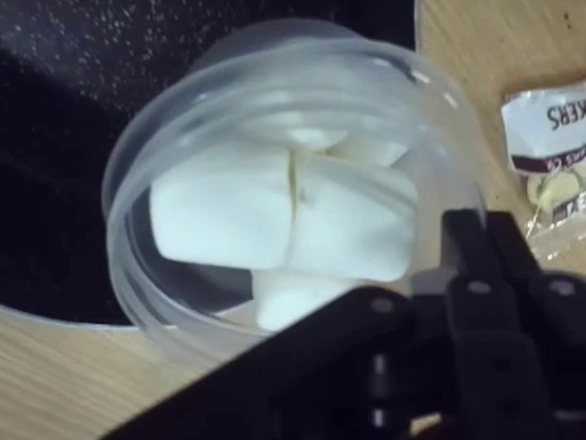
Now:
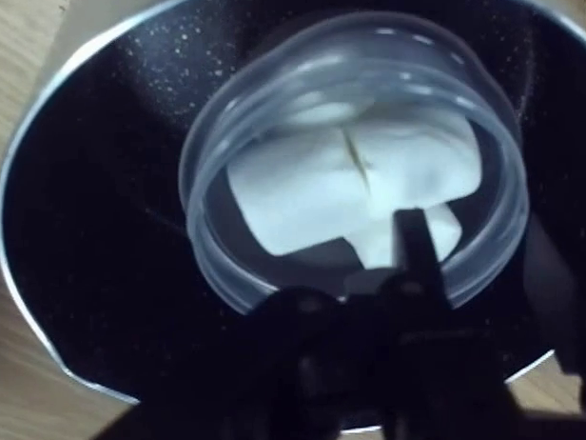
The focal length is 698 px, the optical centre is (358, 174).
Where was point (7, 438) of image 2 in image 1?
out of view
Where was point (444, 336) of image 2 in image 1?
on the gripper
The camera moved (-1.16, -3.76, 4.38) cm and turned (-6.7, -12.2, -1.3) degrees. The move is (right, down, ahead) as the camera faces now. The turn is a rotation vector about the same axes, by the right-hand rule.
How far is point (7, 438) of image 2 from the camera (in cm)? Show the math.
Same point in image 1: out of view, so can't triangulate
Depth by eye ≈ 35.2 cm
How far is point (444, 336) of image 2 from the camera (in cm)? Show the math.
Same point in image 1: it moves with the camera, so can't triangulate
Depth by eye ≈ 10.4 cm
